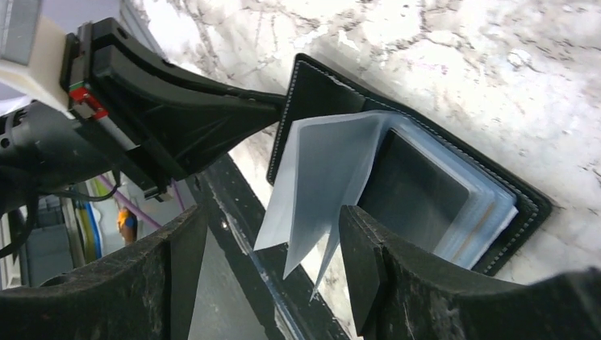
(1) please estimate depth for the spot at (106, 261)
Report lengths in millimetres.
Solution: about 85 mm
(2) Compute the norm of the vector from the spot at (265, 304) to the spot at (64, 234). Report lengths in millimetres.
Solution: about 2112 mm
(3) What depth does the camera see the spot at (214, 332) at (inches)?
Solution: about 20.3 in
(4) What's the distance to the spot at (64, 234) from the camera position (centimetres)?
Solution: about 197.6 cm
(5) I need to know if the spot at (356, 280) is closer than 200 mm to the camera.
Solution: yes
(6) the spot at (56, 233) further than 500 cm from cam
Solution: no
